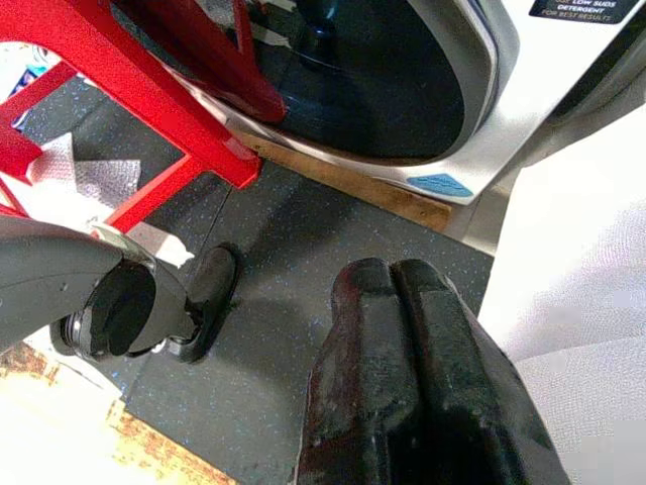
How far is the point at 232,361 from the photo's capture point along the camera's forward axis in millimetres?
678

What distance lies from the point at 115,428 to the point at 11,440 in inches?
8.64

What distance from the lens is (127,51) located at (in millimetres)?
446

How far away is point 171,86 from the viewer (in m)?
0.512

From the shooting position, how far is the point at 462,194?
67.3 cm

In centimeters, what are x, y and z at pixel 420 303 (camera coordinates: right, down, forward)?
(1.7, 1.1, 7.0)

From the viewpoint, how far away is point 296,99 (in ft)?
2.092

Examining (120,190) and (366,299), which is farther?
(120,190)

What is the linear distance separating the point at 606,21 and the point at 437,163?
1.021 ft

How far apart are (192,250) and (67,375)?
0.366 metres

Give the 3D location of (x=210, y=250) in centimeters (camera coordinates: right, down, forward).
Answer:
(-19.8, 2.2, 71.1)

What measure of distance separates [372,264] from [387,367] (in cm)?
2.9

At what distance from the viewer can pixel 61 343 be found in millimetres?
310

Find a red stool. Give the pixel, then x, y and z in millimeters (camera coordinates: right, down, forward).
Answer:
(130, 91), at (-227, -171, 474)

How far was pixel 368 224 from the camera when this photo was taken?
2.234 feet

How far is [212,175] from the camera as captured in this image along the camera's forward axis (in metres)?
0.742

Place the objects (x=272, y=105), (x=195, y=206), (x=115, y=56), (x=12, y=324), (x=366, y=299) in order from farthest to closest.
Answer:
(x=195, y=206) > (x=272, y=105) > (x=115, y=56) > (x=12, y=324) > (x=366, y=299)

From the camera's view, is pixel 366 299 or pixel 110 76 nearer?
pixel 366 299
